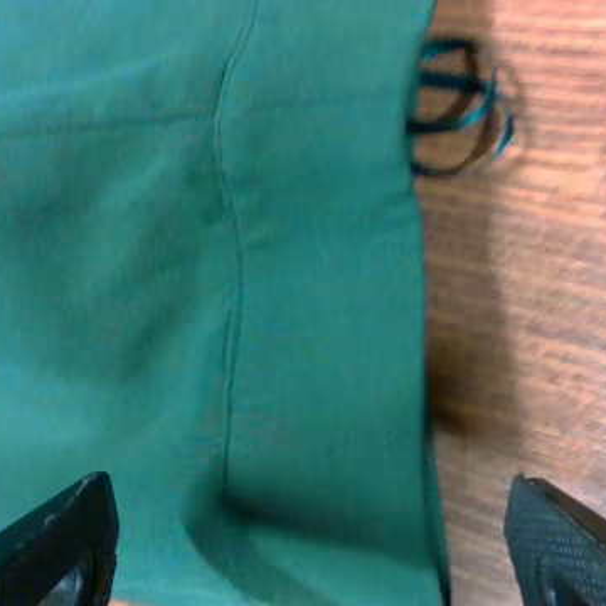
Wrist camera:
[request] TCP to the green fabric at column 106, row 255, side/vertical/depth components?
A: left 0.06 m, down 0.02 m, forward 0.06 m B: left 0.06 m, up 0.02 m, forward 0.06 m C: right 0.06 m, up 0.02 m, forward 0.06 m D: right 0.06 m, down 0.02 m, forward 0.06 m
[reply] B
